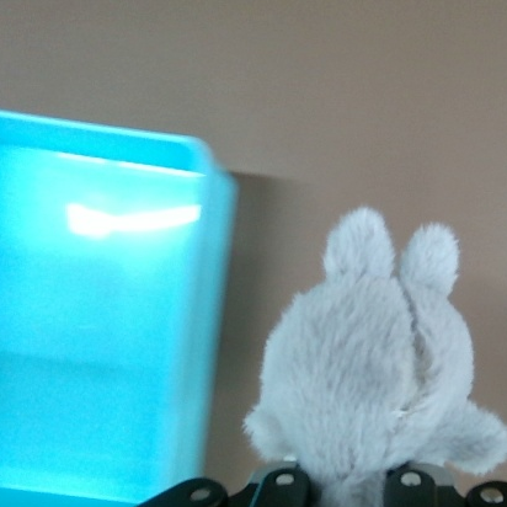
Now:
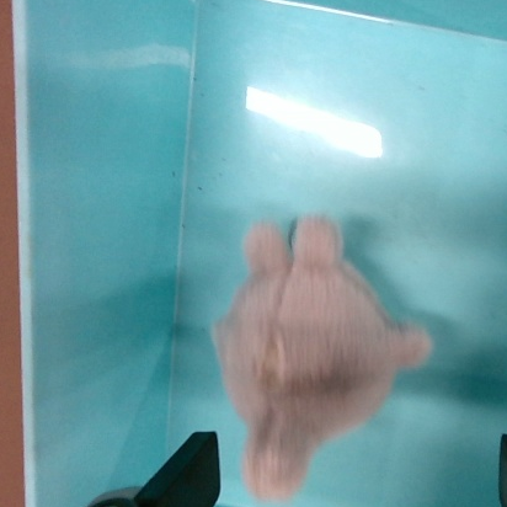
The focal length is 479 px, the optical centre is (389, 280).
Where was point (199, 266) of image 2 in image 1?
out of view
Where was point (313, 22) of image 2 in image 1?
[48, 158]
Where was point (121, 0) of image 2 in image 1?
out of view
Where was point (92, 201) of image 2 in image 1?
out of view
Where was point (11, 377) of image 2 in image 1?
out of view
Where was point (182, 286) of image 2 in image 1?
out of view
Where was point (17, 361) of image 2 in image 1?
out of view
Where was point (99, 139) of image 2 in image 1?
out of view
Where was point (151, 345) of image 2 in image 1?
out of view
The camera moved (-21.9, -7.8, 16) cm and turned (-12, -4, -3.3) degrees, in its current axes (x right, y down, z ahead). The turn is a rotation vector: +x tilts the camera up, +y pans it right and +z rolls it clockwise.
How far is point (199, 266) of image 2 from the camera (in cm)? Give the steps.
In image 1: out of view, so can't triangulate
Estimated depth ≈ 26.7 cm
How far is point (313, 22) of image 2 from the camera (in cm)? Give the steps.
In image 1: (48, 158)
Lens distortion: small
Corrected for the turn = (48, 158) rotated by (12, 4, 3.3) degrees = (81, 32)
Parallax in x = 81 − 313 = -232 px
Pixels from centre = 81 − 389 = -308 px
Depth = (focal length × move right − pixels from centre × move ahead) ÷ parallax = (479 × (-21.9) − (-308) × 16) ÷ (-232) = (-10490.1 − (-4928)) ÷ (-232) = -5562.1 ÷ (-232) = 24.0 cm
